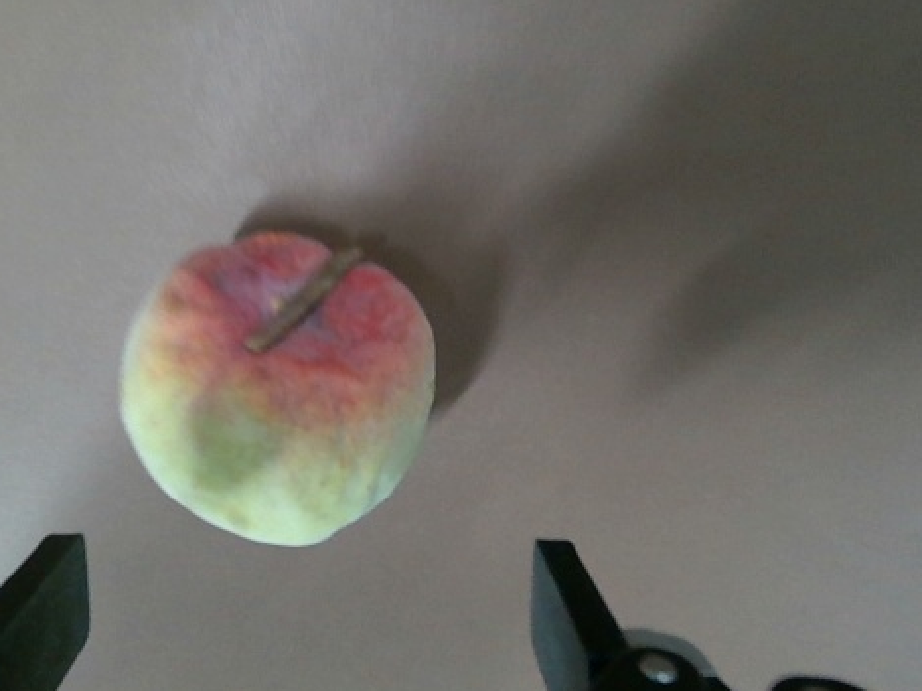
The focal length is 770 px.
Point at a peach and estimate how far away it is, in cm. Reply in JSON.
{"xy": [279, 443], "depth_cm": 16.4}
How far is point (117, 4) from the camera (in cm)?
20.6
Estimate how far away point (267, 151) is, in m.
0.21
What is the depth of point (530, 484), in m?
0.23
